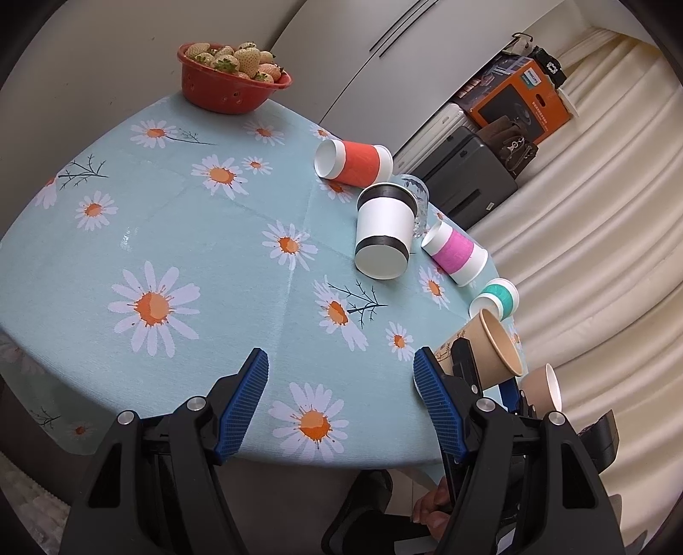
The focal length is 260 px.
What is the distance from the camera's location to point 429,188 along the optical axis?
120.3cm

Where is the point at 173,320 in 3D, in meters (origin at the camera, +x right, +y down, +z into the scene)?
(-0.109, 0.022, 0.145)

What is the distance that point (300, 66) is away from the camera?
3.567 feet

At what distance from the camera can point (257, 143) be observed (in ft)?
0.972

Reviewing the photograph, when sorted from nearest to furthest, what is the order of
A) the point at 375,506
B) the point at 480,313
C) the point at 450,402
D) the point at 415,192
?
the point at 450,402
the point at 480,313
the point at 415,192
the point at 375,506

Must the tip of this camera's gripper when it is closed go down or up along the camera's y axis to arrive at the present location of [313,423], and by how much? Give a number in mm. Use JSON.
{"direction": "down", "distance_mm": 61}

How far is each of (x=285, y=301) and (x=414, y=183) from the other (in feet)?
0.847

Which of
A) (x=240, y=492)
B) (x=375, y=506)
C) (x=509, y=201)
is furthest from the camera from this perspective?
(x=509, y=201)

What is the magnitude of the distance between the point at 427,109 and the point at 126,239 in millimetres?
1648

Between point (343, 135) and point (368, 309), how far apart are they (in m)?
1.526

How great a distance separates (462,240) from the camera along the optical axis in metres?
0.370

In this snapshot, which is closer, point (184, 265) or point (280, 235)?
point (184, 265)

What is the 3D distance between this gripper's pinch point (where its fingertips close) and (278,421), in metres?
0.071

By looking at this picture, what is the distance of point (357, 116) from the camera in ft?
4.408

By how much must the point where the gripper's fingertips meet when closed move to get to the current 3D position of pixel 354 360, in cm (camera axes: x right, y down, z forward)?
(1.0, 2.9, 8.7)

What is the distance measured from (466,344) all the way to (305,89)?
1.595 meters

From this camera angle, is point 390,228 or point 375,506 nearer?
point 390,228

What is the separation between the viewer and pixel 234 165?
250 millimetres

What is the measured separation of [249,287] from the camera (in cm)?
19.3

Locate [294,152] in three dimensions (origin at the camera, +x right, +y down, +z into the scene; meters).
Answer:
(-0.068, -0.189, 0.336)

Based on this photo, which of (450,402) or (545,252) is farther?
(545,252)

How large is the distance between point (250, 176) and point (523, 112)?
1486 millimetres

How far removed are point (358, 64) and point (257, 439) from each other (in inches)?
63.92

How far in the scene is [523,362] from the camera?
18.13 inches

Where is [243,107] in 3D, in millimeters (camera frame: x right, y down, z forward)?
(-140, -250, 290)

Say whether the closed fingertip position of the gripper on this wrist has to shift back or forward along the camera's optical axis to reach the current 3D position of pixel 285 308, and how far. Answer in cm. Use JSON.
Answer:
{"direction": "forward", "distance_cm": 7.3}

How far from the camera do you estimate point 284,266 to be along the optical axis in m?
0.224
